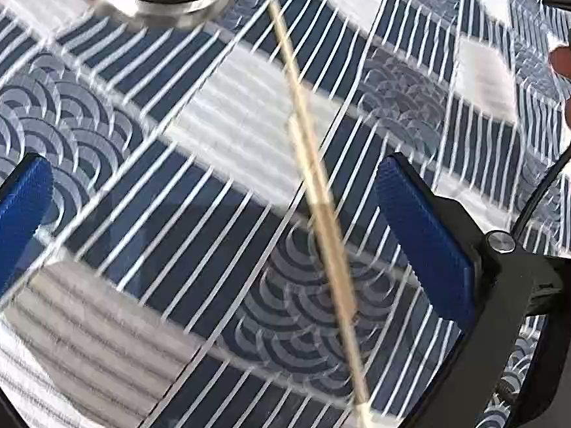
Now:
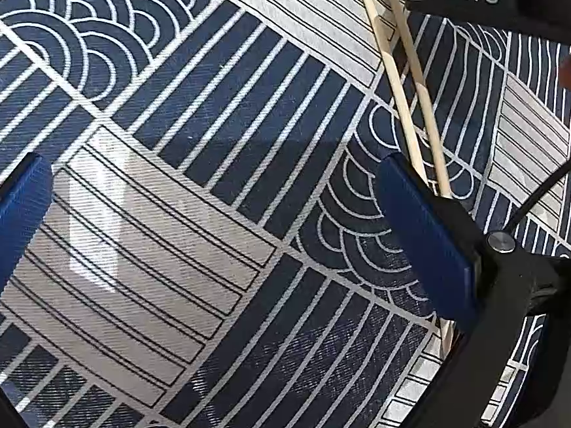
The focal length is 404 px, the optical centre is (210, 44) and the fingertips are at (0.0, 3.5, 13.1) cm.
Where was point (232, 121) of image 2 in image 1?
[163, 246]
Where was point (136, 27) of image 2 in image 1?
[79, 168]
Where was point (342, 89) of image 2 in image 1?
[261, 215]
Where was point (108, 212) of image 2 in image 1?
[61, 321]
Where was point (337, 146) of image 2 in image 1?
[257, 262]
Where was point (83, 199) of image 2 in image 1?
[40, 311]
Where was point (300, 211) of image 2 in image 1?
[222, 317]
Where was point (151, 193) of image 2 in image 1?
[95, 306]
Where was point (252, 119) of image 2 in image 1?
[180, 243]
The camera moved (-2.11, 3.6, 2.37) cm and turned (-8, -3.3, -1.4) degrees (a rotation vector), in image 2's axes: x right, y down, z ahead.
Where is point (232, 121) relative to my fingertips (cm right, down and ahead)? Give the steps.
Match in image 1: (163, 246)
Lens distortion: too large to triangulate
Estimated depth ≈ 14.4 cm
Right of the camera = (x − centre x) × depth / focal length = (232 − 210) × 14.4 / 404 = 0.8 cm
Down from the camera = (y − centre y) × depth / focal length = (121 − 44) × 14.4 / 404 = 2.7 cm
Offset = (right, down, depth) − fingertips = (0.8, 2.7, 14.4) − (0.0, 3.5, 13.1) = (0.8, -0.8, 1.3) cm
Would closing now pinch that exact spot? maybe
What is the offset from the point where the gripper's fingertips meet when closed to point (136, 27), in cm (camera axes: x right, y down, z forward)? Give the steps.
Match in image 1: (79, 168)
Lens distortion: too large to triangulate
Estimated depth ≈ 15.5 cm
Right of the camera = (x − centre x) × depth / focal length = (136 − 210) × 15.5 / 404 = -2.8 cm
Down from the camera = (y − centre y) × depth / focal length = (27 − 44) × 15.5 / 404 = -0.7 cm
Offset = (right, down, depth) − fingertips = (-2.8, -0.7, 15.5) − (0.0, 3.5, 13.1) = (-2.8, -4.2, 2.4) cm
Would closing now pinch that exact spot? no
